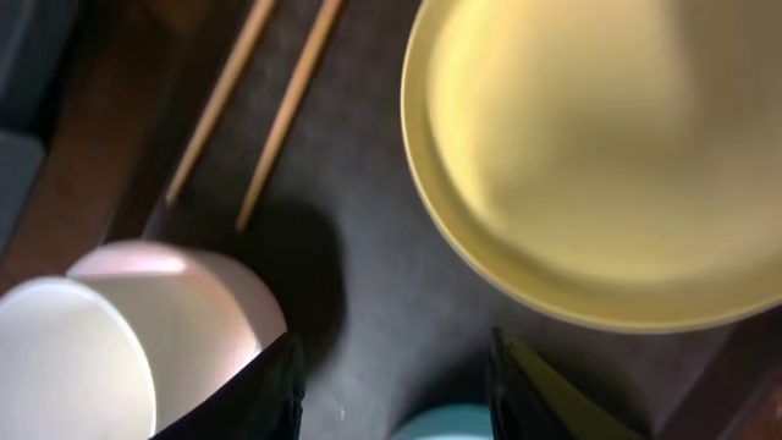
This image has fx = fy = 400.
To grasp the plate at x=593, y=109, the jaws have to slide right.
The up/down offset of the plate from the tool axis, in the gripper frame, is 43 mm up.
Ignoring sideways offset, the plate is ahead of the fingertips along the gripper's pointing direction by 103 mm.
